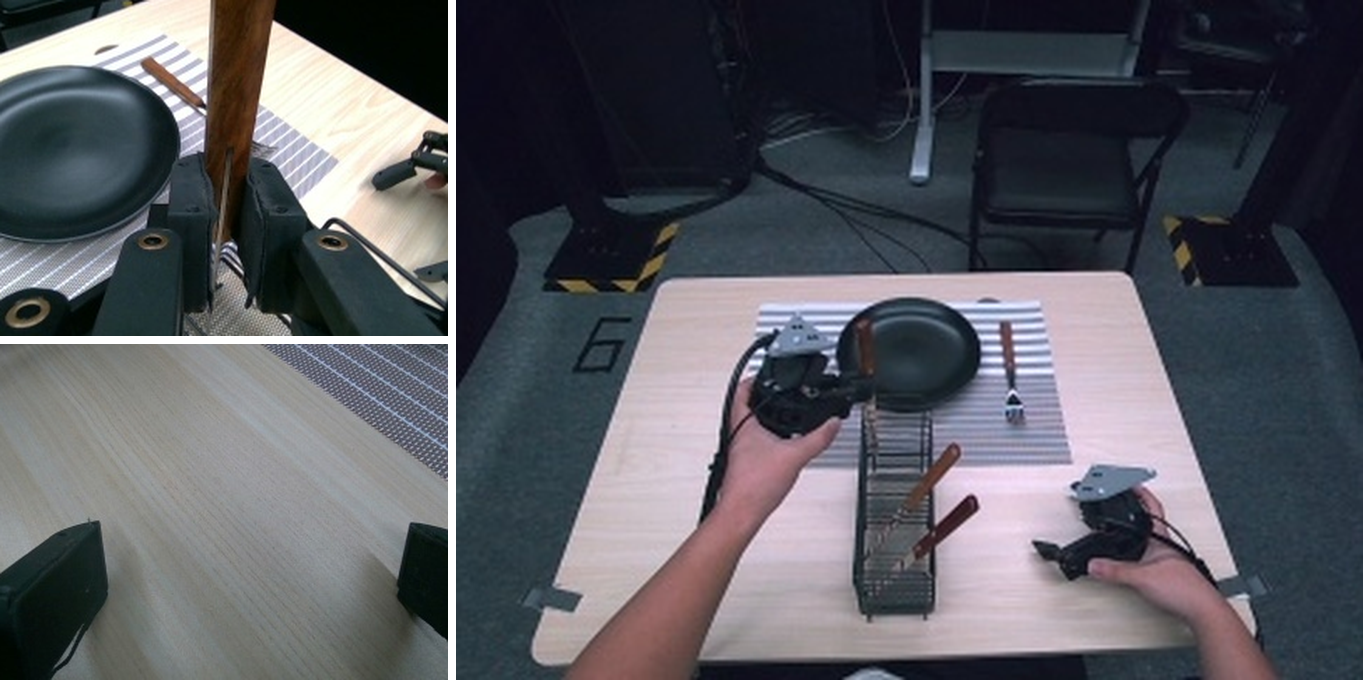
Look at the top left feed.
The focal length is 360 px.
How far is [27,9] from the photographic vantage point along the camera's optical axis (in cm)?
87.6

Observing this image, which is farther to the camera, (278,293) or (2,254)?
(2,254)

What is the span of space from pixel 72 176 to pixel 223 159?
271 mm

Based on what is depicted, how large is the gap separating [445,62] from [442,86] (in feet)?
0.145

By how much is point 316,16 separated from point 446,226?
0.511 meters

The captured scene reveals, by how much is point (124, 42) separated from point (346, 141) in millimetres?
304

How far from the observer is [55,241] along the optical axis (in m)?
0.262

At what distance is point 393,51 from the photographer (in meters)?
0.684

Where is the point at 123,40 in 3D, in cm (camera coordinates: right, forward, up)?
(-13.5, 47.1, 16.9)

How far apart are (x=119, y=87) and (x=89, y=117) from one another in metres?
0.047

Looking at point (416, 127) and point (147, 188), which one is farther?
point (416, 127)

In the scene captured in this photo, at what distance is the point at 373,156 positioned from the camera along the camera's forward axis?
1.362 feet

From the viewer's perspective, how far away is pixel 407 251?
34.6cm

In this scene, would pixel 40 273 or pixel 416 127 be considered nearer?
pixel 40 273

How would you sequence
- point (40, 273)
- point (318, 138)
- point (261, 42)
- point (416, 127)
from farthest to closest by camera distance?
1. point (416, 127)
2. point (318, 138)
3. point (40, 273)
4. point (261, 42)

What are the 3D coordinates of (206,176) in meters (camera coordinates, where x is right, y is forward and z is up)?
(-0.005, 0.093, -0.002)

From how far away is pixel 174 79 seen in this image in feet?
1.383

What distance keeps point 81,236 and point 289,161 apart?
0.732 ft

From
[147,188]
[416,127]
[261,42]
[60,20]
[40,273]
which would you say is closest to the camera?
[261,42]

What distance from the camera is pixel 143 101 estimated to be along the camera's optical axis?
0.375m

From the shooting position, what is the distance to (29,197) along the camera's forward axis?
30.0 centimetres

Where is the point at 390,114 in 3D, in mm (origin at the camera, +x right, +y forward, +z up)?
(204, 465, 66)

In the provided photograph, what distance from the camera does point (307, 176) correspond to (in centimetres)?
38.1
